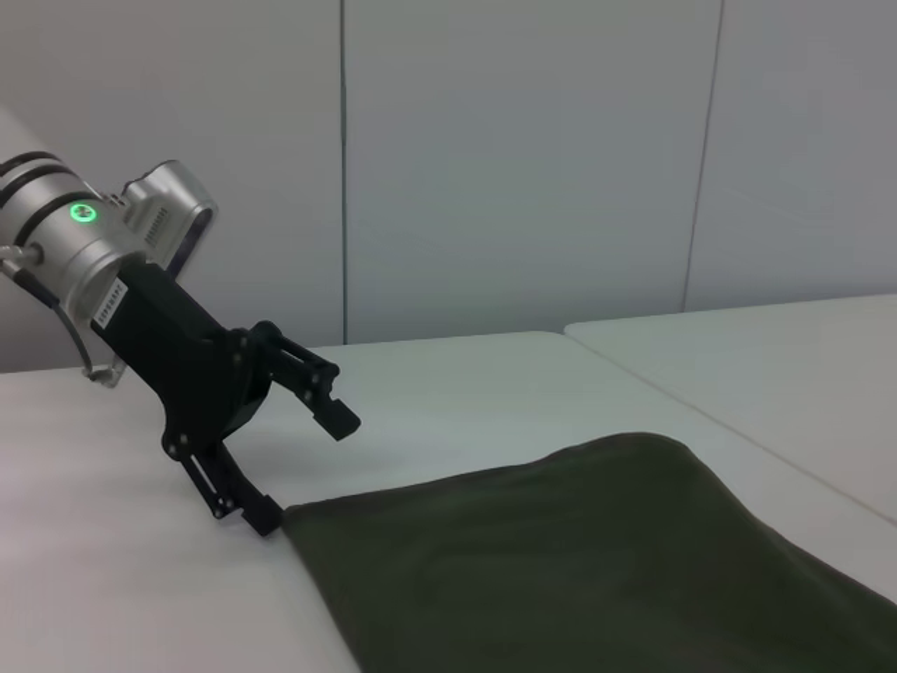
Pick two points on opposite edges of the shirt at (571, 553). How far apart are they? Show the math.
Real span ≈ 26.9 cm
Edge pixels: (297, 553), (808, 553)
Span in the image = 808 − 297 = 511 px
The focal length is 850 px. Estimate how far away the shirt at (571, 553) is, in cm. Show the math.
Distance = focal length × real span ÷ span in the image = 850 × 26.9 ÷ 511 = 44.7 cm
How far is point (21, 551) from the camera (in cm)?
43.8
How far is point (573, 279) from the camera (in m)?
0.91
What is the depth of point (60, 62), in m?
0.69
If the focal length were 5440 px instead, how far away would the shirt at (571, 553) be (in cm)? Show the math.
Distance = focal length × real span ÷ span in the image = 5440 × 26.9 ÷ 511 = 286.4 cm
